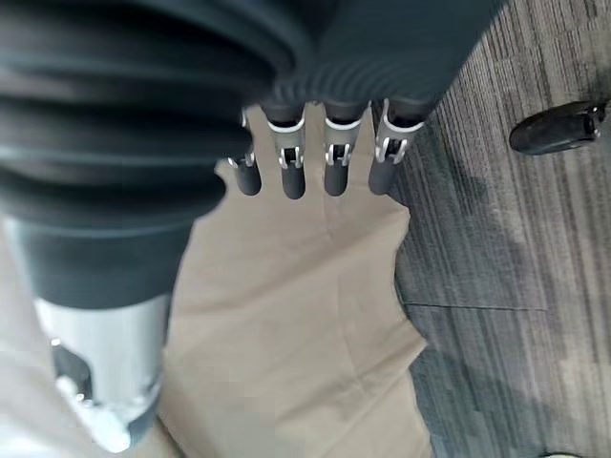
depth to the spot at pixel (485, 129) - 54.2 centimeters
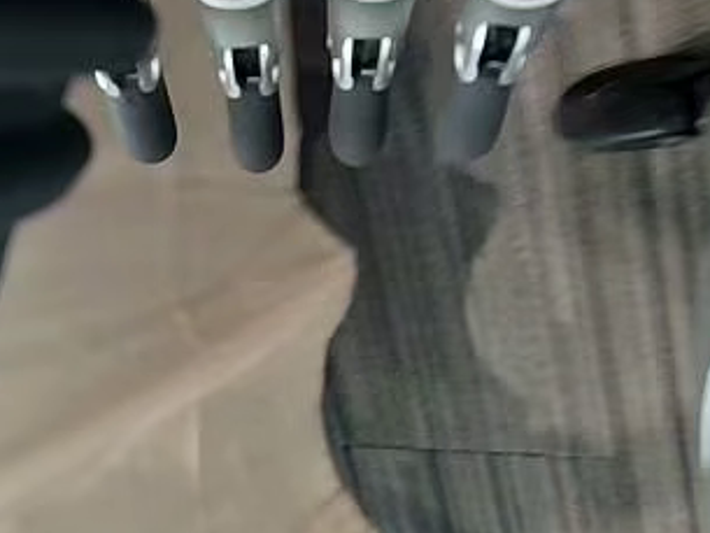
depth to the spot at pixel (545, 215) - 68.6 centimeters
